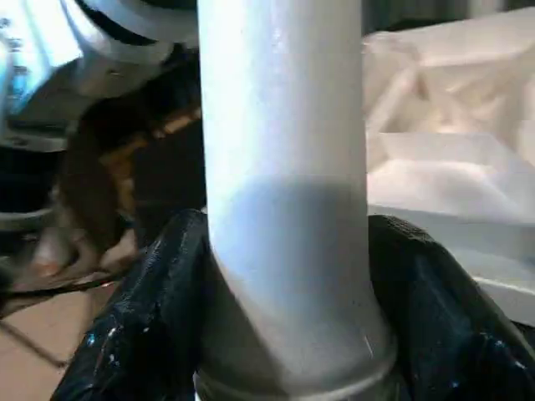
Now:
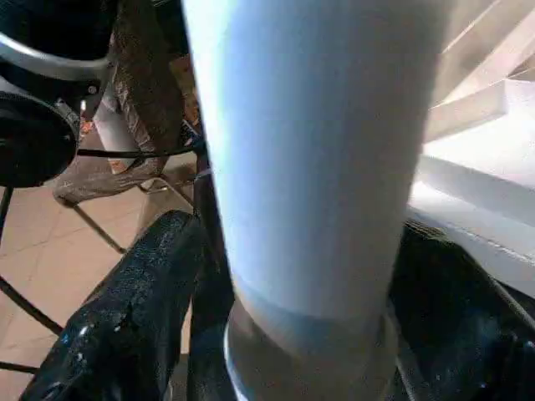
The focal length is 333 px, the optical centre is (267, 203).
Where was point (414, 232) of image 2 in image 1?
on the gripper
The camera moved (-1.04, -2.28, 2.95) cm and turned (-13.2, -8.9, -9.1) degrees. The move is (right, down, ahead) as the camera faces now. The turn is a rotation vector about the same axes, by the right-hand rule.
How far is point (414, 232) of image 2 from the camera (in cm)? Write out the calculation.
In image 1: it moves with the camera, so can't triangulate
Depth ≈ 7.9 cm
